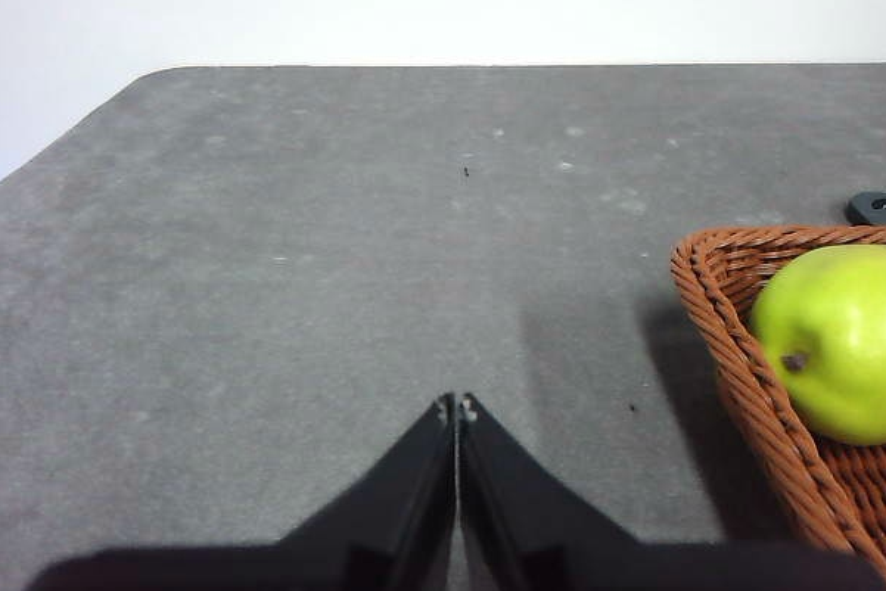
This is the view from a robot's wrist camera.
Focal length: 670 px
I'd like the distance from the camera to the green apple. Reply in plain English.
Around 229 millimetres.
How far to the left or right of where the gripper is pointing is the brown wicker basket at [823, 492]? Reply in plain English.
Roughly 103 millimetres to the right.
Quick one: in the hand's frame, is the brown wicker basket up or down from the tool line, and how far? Reply in plain English.
A correction of 52 millimetres down.
What is the remaining forward travel for the fingers to reach the brown wicker basket? Reply in plain English.
Roughly 52 millimetres.
Sideways, where's the green apple compared to the fingertips? Reply in plain English.
That's 127 millimetres to the right.
